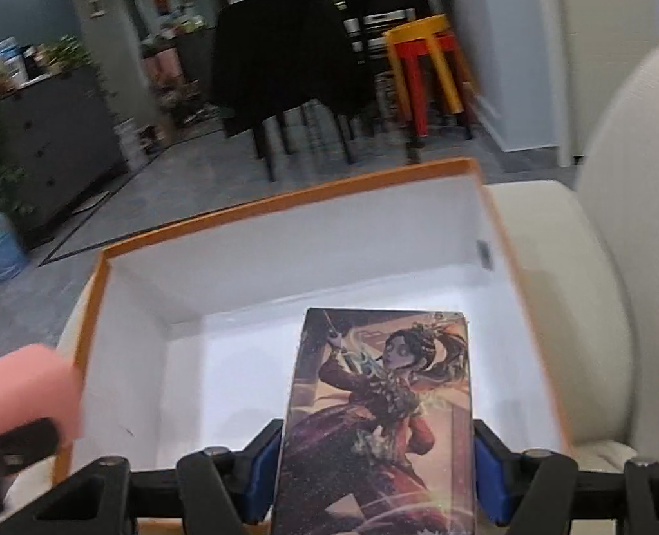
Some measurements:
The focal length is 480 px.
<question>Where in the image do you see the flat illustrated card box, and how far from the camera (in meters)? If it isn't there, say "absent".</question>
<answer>(383, 423), 0.11 metres</answer>
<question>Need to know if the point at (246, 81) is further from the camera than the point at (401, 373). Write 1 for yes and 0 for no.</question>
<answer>1</answer>
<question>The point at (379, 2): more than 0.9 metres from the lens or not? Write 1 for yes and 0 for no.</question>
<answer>1</answer>
